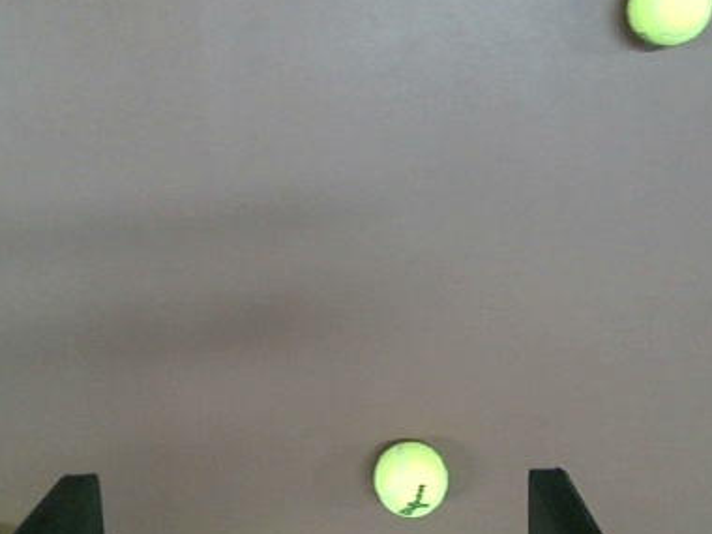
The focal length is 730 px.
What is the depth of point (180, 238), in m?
0.678
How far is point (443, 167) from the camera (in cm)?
66.8
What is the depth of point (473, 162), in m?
0.667
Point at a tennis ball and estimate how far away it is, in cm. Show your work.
Position in the image: (411, 473)
Endpoints: (384, 452), (436, 504)
Size in the image = sqrt((436 - 384)^2 + (504 - 452)^2) = 74 px
Actual size: about 6.5 cm
Distance = focal length * actual size / size in the image = 730 * 6.5 / 74 = 64.1 cm
